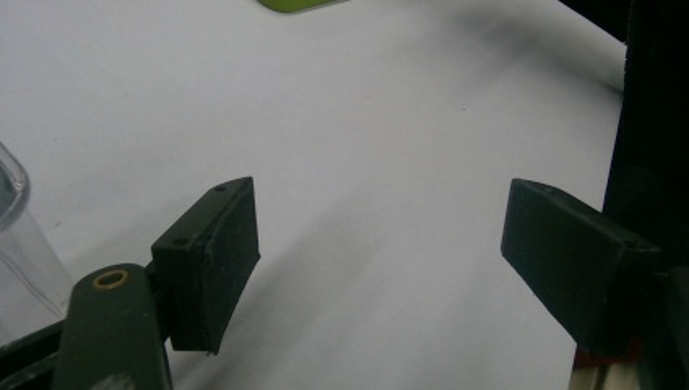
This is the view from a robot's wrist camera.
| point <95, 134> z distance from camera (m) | 0.144 |
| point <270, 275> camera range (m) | 0.136 |
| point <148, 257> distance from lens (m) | 0.123 |
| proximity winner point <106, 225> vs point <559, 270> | point <559, 270> |
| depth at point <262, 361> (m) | 0.118 |
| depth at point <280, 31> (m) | 0.226 |
